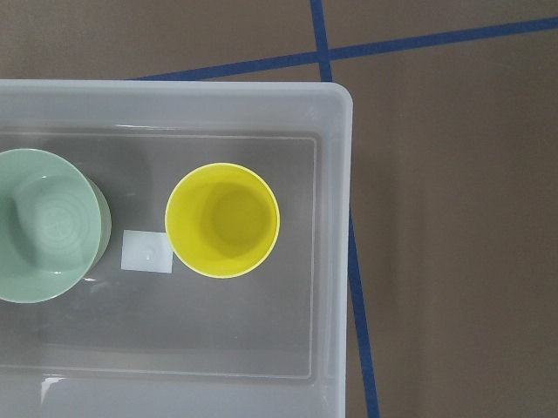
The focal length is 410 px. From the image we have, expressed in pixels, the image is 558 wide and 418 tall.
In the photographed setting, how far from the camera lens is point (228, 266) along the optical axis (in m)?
0.294

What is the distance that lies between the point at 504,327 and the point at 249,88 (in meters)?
0.288

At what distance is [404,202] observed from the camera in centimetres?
34.7

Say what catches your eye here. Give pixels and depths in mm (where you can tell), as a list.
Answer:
- box (335, 158)
- yellow cup (223, 219): 347 mm
- mint bowl (44, 225): 357 mm
- small white label (146, 252): 355 mm

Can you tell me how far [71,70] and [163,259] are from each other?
187mm

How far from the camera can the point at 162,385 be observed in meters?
0.352

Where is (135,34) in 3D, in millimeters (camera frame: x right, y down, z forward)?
(-127, -157, 358)

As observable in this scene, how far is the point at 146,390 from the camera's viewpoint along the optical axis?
1.156 feet

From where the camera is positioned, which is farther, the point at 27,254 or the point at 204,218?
the point at 27,254

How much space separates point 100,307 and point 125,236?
0.219ft

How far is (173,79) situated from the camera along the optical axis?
0.357 m

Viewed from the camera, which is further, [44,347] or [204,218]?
[44,347]

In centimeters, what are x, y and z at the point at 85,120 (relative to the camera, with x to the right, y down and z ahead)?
(-16.3, -7.7, 34.2)

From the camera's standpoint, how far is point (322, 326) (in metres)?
0.347

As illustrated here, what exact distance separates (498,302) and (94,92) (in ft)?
1.161

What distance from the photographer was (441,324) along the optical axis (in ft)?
1.133

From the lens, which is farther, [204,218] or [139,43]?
[139,43]

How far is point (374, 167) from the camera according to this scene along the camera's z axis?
349 mm
